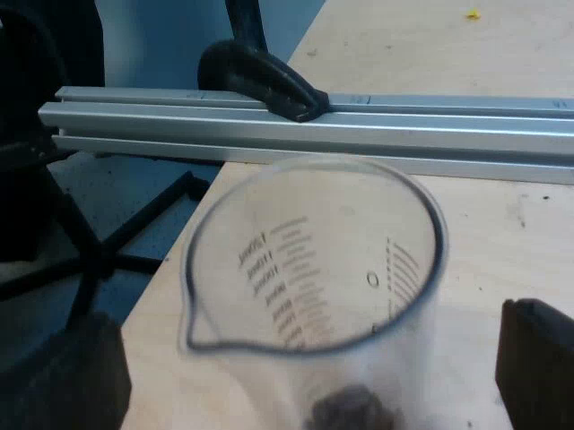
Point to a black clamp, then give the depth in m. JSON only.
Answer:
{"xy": [260, 81], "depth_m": 0.290}

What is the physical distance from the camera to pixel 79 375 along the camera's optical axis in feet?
0.32

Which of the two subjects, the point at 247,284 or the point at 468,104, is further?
the point at 468,104

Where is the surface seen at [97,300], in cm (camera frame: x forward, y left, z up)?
(125.0, 45.0, -16.5)

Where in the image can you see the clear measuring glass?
(314, 260)

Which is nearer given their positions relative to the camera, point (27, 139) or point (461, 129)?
point (461, 129)

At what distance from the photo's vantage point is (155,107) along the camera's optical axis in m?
0.32

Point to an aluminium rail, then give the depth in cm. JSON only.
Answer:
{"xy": [359, 130], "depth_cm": 27.3}

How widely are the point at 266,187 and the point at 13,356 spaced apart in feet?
4.03

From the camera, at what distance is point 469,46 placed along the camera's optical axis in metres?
0.36

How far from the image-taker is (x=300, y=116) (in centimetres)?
28.0

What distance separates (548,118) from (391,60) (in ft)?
0.45

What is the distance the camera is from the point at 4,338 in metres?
1.21

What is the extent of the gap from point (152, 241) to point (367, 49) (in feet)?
3.37

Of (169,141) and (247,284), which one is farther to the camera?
(169,141)

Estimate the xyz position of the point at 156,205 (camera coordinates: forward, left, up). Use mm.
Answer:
(1336, 338, 57)

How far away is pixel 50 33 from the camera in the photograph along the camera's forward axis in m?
0.65

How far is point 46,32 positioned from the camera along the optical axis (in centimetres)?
64.3

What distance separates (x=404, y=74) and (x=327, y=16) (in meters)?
0.11

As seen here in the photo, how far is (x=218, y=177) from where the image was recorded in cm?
30.6
